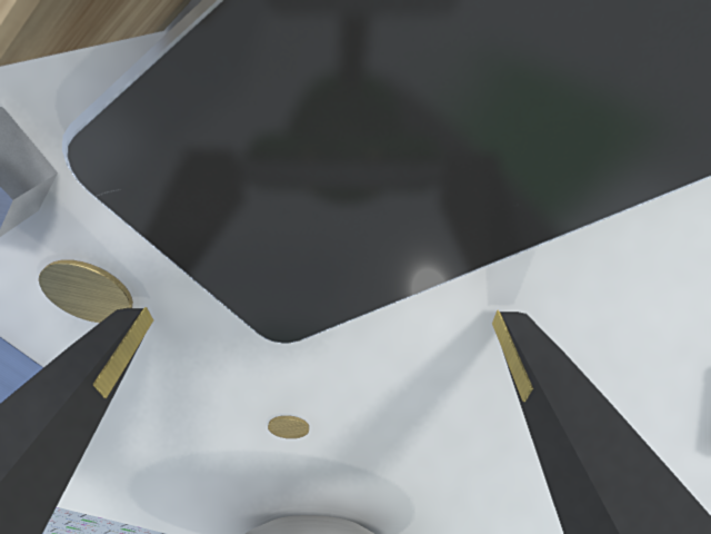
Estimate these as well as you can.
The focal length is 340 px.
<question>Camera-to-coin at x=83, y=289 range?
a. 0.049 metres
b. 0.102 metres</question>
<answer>b. 0.102 metres</answer>
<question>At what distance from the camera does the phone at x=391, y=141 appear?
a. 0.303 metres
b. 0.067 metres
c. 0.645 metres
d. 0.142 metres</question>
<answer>b. 0.067 metres</answer>
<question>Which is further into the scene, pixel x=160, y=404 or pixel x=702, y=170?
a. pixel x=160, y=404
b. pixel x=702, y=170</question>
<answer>a. pixel x=160, y=404</answer>
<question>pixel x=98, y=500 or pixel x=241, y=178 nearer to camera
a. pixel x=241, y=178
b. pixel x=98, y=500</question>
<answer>a. pixel x=241, y=178</answer>
